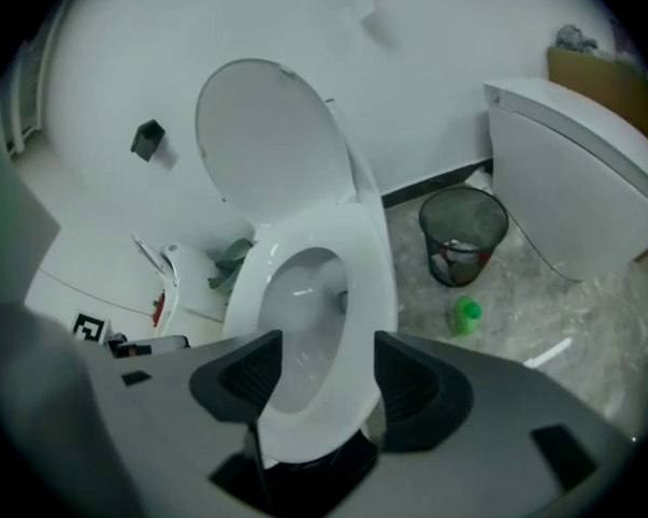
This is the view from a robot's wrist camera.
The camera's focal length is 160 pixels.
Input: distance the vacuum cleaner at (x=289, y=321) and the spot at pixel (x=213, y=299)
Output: Not found.
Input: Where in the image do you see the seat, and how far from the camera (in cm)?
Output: (x=366, y=268), 23.0cm
